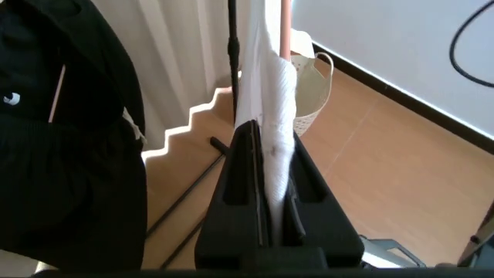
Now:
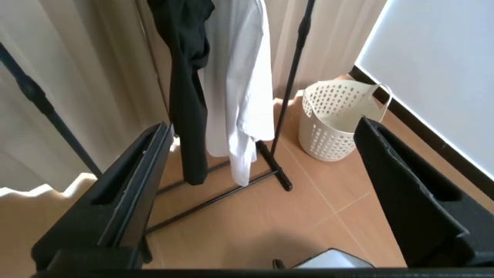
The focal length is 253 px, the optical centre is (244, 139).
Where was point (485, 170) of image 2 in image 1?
[426, 101]
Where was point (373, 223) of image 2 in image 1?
[349, 186]
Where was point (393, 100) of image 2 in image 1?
[331, 55]
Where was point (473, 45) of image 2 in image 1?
out of view
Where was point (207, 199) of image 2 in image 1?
[191, 228]
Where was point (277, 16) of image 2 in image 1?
[192, 19]
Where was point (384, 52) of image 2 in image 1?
[310, 10]
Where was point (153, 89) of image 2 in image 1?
hidden
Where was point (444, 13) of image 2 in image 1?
out of view
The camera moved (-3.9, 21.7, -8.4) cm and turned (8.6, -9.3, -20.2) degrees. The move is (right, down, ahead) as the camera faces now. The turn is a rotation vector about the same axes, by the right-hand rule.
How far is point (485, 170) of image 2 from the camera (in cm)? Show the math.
Match in image 1: (426, 101)
Lens distortion: small
Corrected for the turn = (426, 101) rotated by (-8.6, 9.3, 20.2) degrees = (494, 219)
Shift in y = 219 − 170 = 49 px
Pixels from centre = 219 − 139 = 80 px
Depth = (focal length × move down − pixels from centre × move ahead) ÷ shift = (253 × 21.7 − 80 × (-8.4)) ÷ 49 = (5490.1 − (-672)) ÷ 49 = 6162.1 ÷ 49 = 125.8 cm
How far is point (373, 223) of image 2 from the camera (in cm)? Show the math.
Match in image 1: (349, 186)
Lens distortion: small
Corrected for the turn = (349, 186) rotated by (-8.6, 9.3, 20.2) degrees = (374, 278)
Shift in y = 278 − 223 = 55 px
Pixels from centre = 278 − 139 = 139 px
Depth = (focal length × move down − pixels from centre × move ahead) ÷ shift = (253 × 21.7 − 139 × (-8.4)) ÷ 55 = (5490.1 − (-1167.6)) ÷ 55 = 6657.7 ÷ 55 = 121.0 cm
